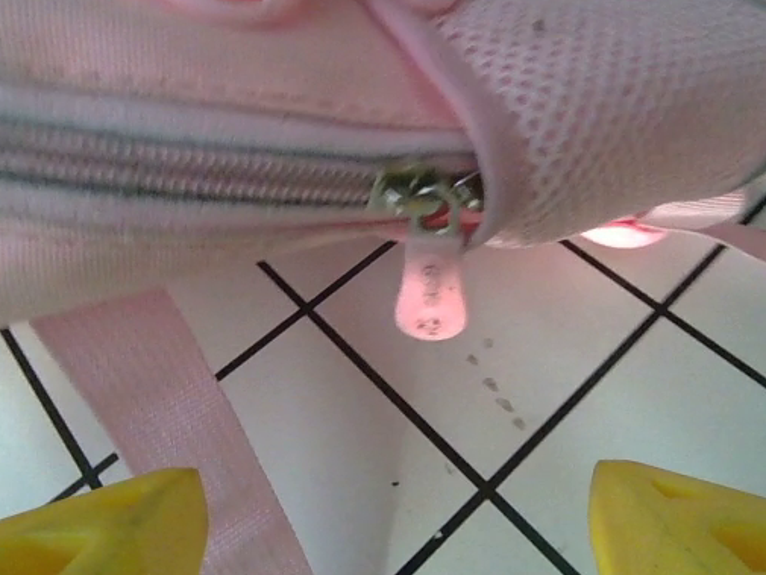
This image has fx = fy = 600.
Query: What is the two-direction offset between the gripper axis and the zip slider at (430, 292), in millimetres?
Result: Move 7 mm to the right and 20 mm up.
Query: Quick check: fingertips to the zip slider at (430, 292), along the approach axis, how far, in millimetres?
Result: Looks like 29 mm.
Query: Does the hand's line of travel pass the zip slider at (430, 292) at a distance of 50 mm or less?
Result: Yes.
